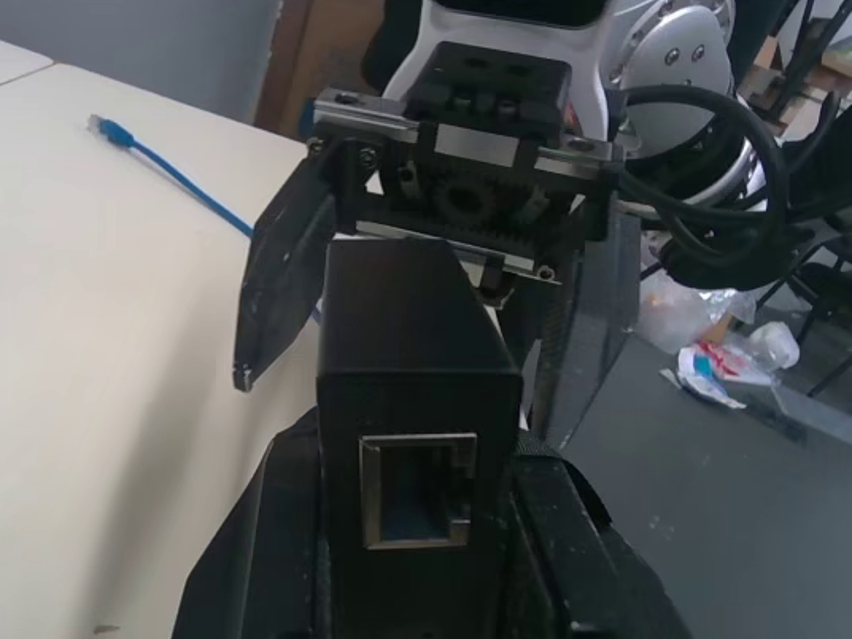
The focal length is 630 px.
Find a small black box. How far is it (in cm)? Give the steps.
Location: (418, 377)
Opposite edges: (325, 495), (503, 495)
Span in pixels = 503 − 325 = 178 px
True span ≈ 1.9 cm
Distance = focal length × true span / span in pixels = 630 × 1.9 / 178 = 6.7 cm
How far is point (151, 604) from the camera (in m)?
0.186
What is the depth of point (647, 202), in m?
0.178
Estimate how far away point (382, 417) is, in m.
0.066
